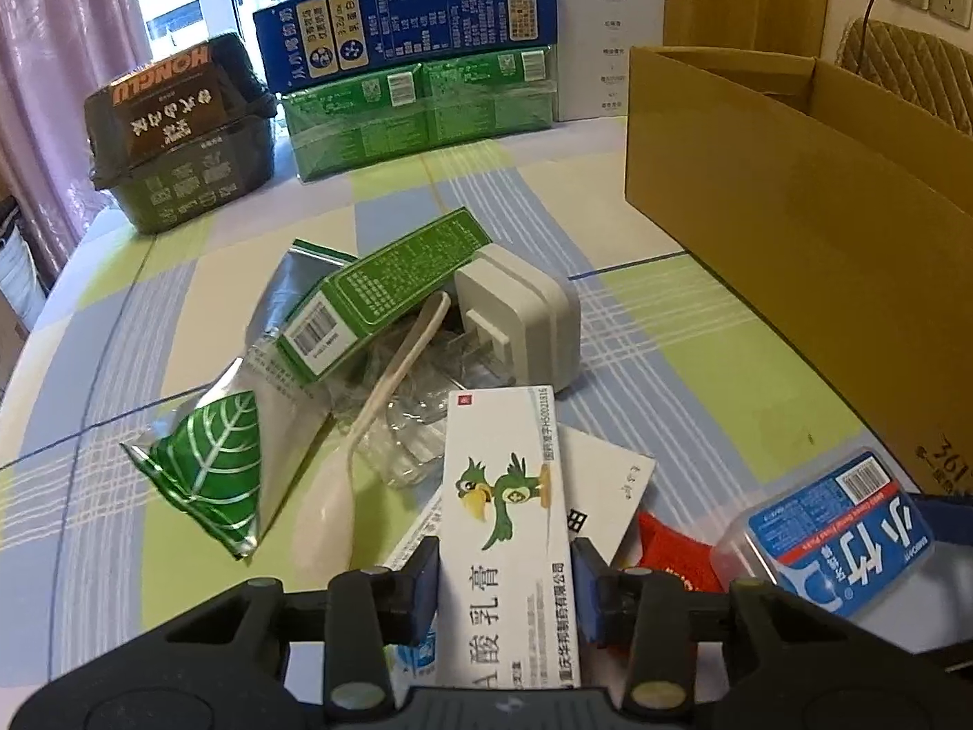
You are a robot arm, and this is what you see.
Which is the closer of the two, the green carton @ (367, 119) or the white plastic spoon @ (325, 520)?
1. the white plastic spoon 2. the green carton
1. the white plastic spoon
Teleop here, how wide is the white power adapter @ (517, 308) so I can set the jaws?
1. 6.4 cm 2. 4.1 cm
2. 4.1 cm
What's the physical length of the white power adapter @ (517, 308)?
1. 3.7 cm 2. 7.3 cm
2. 7.3 cm
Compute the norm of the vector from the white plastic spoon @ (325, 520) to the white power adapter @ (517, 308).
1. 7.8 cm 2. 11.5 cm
2. 11.5 cm
